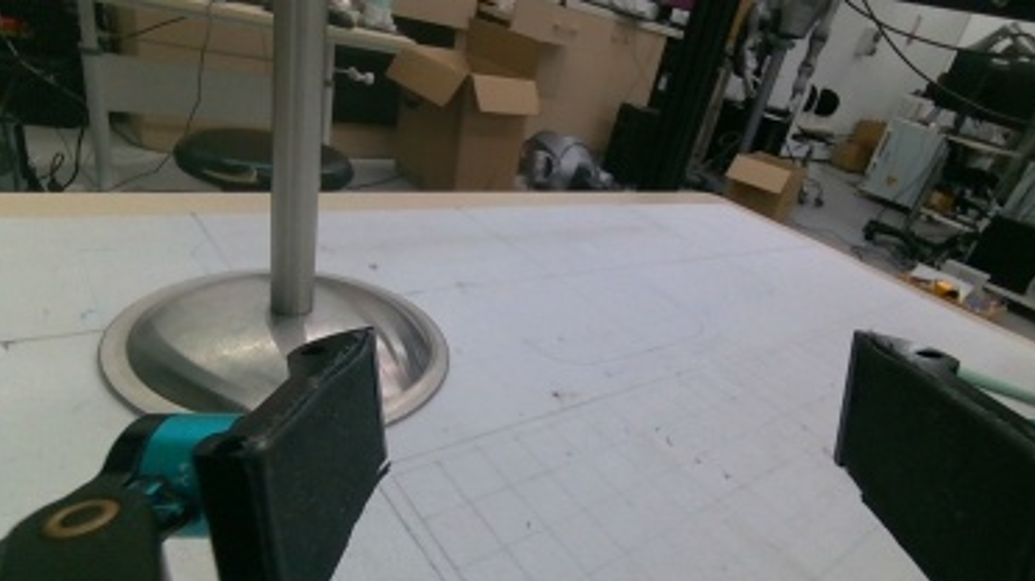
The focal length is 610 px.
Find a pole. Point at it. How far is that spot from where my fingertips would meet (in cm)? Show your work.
Where the fingertips would meet: at (603, 375), depth ≈ 11.4 cm
Pole: at (294, 199), depth ≈ 25.2 cm
Forward = object depth - fingertip depth = 25.2 - 11.4 = 13.8 cm
Right of the fingertips ≈ -11.7 cm
Down from the fingertips ≈ -6.4 cm
Straight-line distance = √(forward² + right² + down²) = √(13.8² + (-11.7)² + (-6.4)²) = 19.2 cm
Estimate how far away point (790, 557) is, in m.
0.243
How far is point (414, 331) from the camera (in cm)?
32.1
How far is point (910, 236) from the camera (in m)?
3.318
